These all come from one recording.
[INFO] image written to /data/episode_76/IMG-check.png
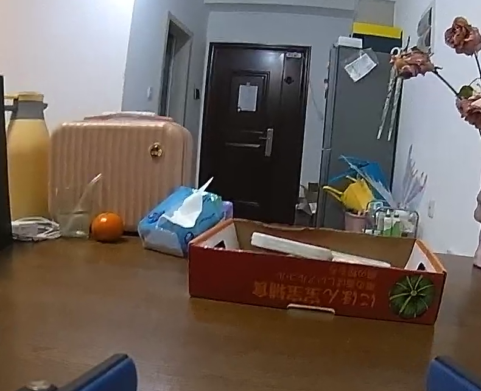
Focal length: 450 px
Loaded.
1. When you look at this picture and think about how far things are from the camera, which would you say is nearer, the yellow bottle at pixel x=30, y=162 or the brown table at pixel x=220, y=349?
the brown table
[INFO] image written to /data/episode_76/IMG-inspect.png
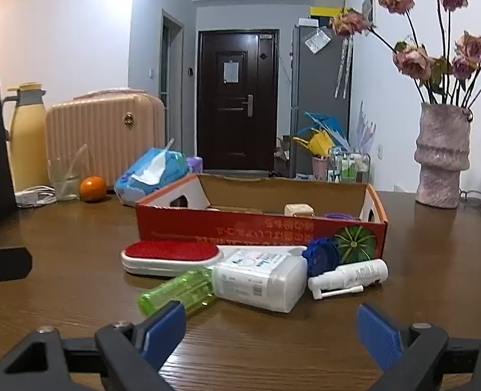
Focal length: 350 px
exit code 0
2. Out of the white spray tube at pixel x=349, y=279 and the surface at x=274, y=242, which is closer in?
the white spray tube at pixel x=349, y=279
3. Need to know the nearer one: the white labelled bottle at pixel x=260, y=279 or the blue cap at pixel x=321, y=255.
the white labelled bottle
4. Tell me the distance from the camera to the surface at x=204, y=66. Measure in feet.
16.2 feet
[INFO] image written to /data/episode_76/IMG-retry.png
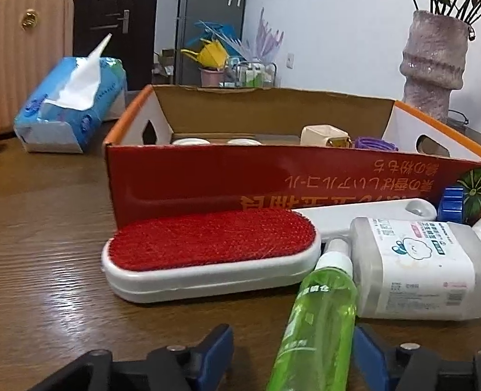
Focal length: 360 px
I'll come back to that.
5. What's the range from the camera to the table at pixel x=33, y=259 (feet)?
0.7 feet
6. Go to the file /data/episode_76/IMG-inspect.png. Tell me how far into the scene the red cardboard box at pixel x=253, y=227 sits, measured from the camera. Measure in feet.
1.4 feet
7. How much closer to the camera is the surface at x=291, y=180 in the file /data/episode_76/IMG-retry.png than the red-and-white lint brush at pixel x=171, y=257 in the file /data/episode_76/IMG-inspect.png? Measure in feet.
0.5 feet
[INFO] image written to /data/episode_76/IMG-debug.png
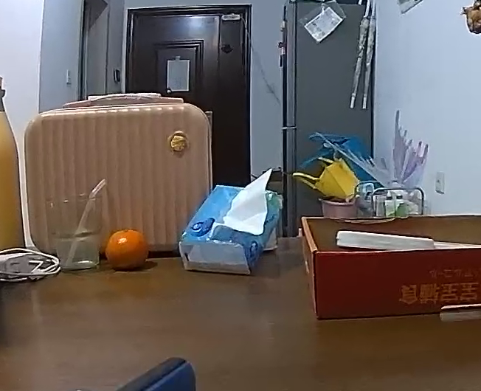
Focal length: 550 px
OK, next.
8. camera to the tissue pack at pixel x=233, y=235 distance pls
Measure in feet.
2.4 feet
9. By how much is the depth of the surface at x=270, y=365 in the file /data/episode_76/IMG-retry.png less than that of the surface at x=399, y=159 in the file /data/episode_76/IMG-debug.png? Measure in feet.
8.9 feet
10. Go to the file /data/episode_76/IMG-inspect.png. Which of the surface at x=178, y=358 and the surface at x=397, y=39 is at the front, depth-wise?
the surface at x=178, y=358
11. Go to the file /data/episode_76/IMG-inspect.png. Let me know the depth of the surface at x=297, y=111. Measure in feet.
10.6 feet
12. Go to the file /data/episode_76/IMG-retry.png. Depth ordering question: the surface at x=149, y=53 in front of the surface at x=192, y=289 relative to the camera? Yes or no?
no
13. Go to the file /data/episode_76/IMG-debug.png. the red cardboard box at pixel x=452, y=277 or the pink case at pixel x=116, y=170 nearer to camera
the red cardboard box
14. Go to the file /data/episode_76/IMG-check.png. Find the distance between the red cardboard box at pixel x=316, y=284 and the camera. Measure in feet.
1.8 feet
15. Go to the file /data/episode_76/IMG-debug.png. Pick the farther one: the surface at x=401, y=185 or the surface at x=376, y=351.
the surface at x=401, y=185
